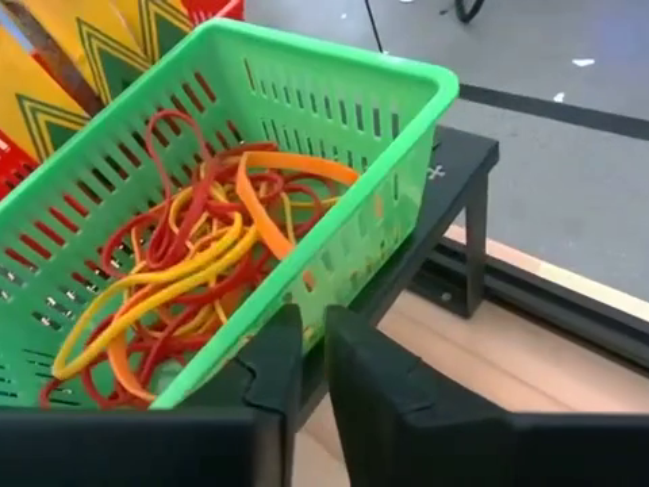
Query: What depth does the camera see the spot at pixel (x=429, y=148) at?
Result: 12.2 centimeters from the camera.
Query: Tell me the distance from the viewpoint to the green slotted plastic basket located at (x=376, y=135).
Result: About 14.5 centimeters from the camera.
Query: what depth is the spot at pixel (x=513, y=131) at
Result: It's 142.4 centimeters away.
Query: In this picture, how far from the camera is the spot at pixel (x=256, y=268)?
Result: Maybe 14.1 centimeters.
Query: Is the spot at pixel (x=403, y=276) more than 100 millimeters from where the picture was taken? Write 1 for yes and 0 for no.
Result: 1
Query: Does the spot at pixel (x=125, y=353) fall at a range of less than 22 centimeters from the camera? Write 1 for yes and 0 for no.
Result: 1
